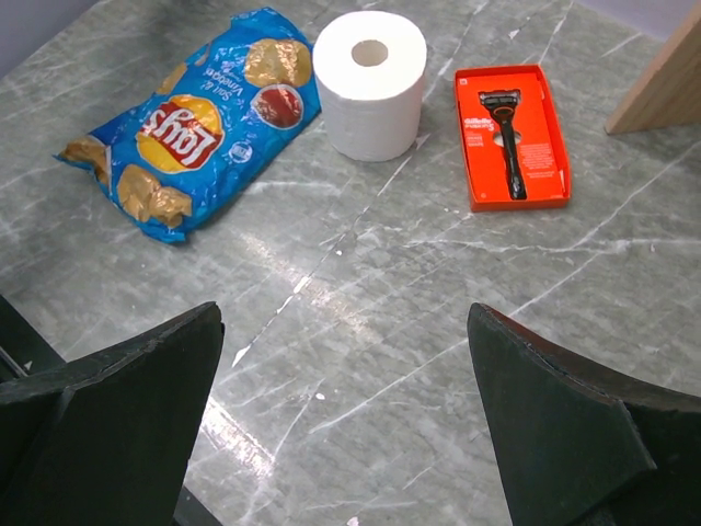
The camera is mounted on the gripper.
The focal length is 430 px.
Which of the two, the surface at <363, 76> or the blue chip bag seen at <197, 121>, is further from the camera?
Options: the blue chip bag seen at <197, 121> | the surface at <363, 76>
Answer:
the blue chip bag seen at <197, 121>
Give the depth of the surface at <656, 400> relative to the camera.
Options: 31 millimeters | 66 millimeters | 296 millimeters | 140 millimeters
Answer:
66 millimeters
Which of the surface at <110, 352> and the orange razor box seen at <512, 134> is the camera farther from?
Options: the surface at <110, 352> | the orange razor box seen at <512, 134>
Answer:
the orange razor box seen at <512, 134>
I'd like to know the distance between the surface at <30, 182> and the blue chip bag seen at <197, 121>.
Options: 221 millimeters | 417 millimeters | 787 millimeters
Answer:
221 millimeters
am i right that the surface at <680, 379> is further from camera than the surface at <30, 182>
Options: Yes | No
Answer:
No
What's the z-distance of the surface at <268, 204> from the camera?
Options: 469 millimeters | 219 millimeters
Answer:
469 millimeters
How far off is the surface at <547, 219> from whoever took this picture?
Options: 443 millimeters | 1740 millimeters | 223 millimeters | 878 millimeters
Answer:
443 millimeters
